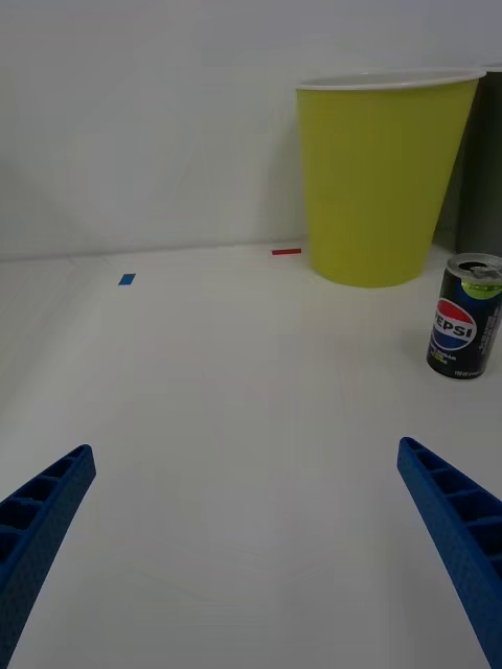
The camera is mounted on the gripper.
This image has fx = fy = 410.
### Can the camera see the light green bin right now? Answer yes or no.
Yes

### Estimate the camera's range to the spot at (107, 389). [centimetres] Round it.
Approximately 41 cm.

### Find the depth of the can. [centimetres] Round it.
Roughly 35 cm from the viewpoint.

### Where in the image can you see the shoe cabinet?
I can't spot any shoe cabinet.

